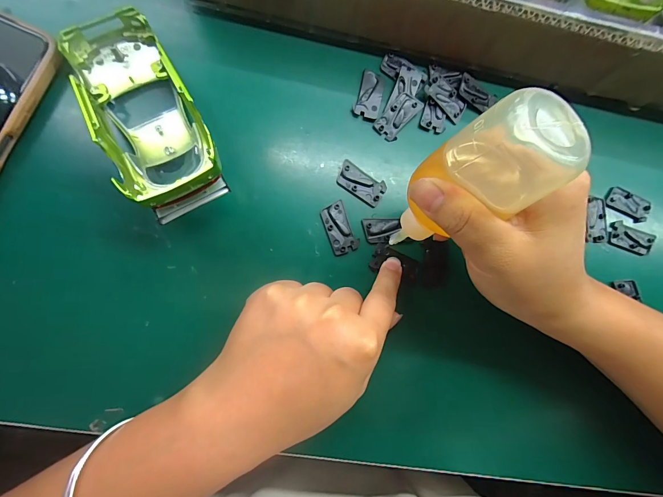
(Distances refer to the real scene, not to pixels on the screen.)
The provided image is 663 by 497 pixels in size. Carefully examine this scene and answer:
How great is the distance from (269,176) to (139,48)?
0.391 feet

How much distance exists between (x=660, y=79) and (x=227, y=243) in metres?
0.31

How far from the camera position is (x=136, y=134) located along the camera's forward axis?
20.9 cm

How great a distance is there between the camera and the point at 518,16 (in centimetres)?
20.1

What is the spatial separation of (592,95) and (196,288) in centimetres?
30.8

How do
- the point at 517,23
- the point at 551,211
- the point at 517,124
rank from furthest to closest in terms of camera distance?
the point at 517,23 > the point at 551,211 > the point at 517,124

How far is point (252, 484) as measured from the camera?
350mm

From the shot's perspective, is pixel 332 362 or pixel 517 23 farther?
pixel 517 23

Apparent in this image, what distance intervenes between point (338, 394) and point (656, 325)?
17.0 cm

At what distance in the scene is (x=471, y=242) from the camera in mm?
147

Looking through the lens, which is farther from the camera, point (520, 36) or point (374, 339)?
point (520, 36)

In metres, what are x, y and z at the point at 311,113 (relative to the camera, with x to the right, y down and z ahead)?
(-0.014, -0.093, 0.230)

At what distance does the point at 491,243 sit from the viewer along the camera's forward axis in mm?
146

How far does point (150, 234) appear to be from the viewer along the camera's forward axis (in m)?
0.21

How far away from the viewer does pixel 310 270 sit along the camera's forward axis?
22.0 centimetres

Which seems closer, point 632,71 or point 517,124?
point 517,124

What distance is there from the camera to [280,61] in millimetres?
232

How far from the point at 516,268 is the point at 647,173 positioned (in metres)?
0.20

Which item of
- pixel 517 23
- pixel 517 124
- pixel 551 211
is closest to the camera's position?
pixel 517 124

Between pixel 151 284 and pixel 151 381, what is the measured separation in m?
0.06

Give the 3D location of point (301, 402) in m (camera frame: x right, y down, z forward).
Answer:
(-0.014, 0.071, 0.155)

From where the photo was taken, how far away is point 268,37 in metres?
0.23

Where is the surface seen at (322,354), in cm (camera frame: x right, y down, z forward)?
(-0.4, 4.9, 15.6)
